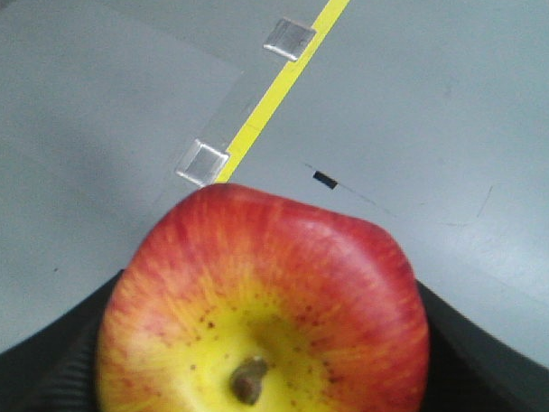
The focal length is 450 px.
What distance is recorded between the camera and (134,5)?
148.4cm

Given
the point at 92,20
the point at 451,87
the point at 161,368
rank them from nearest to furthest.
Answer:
the point at 161,368
the point at 451,87
the point at 92,20

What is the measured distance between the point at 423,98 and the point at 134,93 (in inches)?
33.20

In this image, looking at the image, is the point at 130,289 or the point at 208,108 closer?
the point at 130,289

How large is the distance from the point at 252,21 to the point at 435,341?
143.3 centimetres

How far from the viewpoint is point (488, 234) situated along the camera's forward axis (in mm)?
1057

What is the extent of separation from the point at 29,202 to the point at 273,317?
1372mm

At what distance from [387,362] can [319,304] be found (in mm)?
16

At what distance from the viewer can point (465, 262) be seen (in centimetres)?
104.4

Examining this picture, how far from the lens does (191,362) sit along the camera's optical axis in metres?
0.085

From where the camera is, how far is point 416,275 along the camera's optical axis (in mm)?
896

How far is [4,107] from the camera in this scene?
1411mm

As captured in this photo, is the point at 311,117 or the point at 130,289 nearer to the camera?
the point at 130,289

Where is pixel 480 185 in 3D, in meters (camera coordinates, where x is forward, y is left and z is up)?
(1.099, -0.501, 0.050)

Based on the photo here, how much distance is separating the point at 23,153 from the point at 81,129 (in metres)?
0.186

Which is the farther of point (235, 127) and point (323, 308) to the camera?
point (235, 127)

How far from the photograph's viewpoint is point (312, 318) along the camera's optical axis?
0.286 feet

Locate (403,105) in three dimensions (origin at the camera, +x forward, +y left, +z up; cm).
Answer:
(120.5, -34.6, 27.2)

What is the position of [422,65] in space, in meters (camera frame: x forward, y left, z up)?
(1.239, -0.409, 0.390)

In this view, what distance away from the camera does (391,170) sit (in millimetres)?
1146

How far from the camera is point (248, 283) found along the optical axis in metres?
0.088

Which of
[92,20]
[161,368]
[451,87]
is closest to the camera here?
[161,368]

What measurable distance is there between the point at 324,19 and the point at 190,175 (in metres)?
0.613
